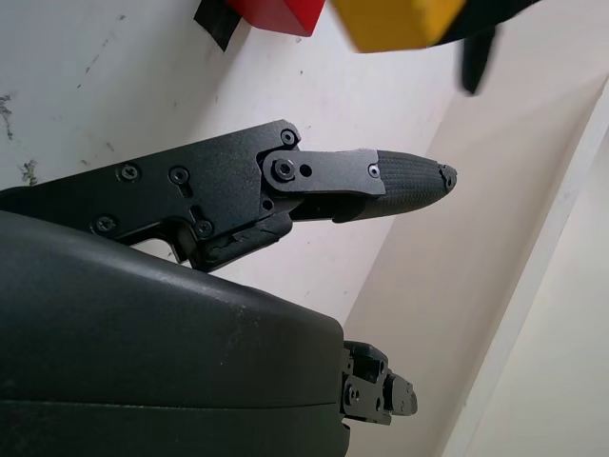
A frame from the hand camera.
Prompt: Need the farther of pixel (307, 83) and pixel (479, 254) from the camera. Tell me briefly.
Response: Looks like pixel (479, 254).

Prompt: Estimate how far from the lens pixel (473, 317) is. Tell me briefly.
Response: It's about 46.0 centimetres away.

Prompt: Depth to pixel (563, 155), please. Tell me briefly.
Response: The camera is 47.9 centimetres from pixel (563, 155).

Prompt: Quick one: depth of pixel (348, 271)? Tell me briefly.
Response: I'd say 50.0 centimetres.

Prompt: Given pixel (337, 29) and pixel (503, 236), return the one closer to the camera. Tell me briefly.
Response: Should be pixel (337, 29).

